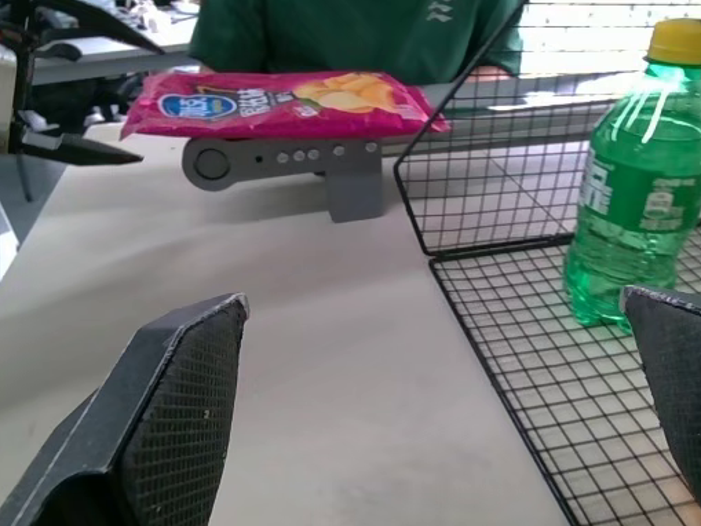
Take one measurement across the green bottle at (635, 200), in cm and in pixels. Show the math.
True span ≈ 16.4 cm
Edge pixels: (593, 324), (699, 20)
Apparent span = √((699 - 593)² + (324 - 20)²) = 322 px
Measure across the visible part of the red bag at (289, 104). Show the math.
True span ≈ 22.8 cm
Edge pixels: (132, 106), (428, 104)
Apparent span = √((428 - 132)² + (106 - 104)²) = 296 px
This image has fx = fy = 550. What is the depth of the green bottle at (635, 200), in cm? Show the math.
Depth = focal length · true span / apparent span = 550 · 16.4 / 322 = 28.0 cm
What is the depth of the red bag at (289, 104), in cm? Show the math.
Depth = focal length · true span / apparent span = 550 · 22.8 / 296 = 42.4 cm
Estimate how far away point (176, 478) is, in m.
0.069
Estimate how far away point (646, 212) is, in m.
0.274
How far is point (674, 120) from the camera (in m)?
0.262
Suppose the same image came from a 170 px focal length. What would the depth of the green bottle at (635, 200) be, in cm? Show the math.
Depth = focal length · true span / apparent span = 170 · 16.4 / 322 = 8.7 cm
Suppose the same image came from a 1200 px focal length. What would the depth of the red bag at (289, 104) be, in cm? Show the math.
Depth = focal length · true span / apparent span = 1200 · 22.8 / 296 = 92.4 cm
